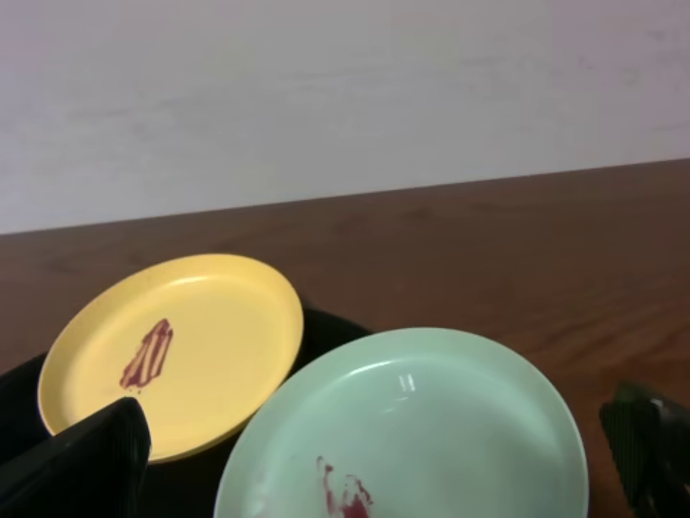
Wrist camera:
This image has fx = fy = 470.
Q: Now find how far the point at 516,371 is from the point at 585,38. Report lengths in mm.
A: About 427 millimeters.
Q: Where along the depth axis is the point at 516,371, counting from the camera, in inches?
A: Roughly 10.8 inches.
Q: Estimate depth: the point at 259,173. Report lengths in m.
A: Looks like 0.584 meters.
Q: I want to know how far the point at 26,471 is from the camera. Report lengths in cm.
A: Close to 6.8 centimeters.
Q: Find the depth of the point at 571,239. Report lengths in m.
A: Somewhere near 0.452 meters.
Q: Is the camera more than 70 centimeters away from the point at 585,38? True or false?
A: False
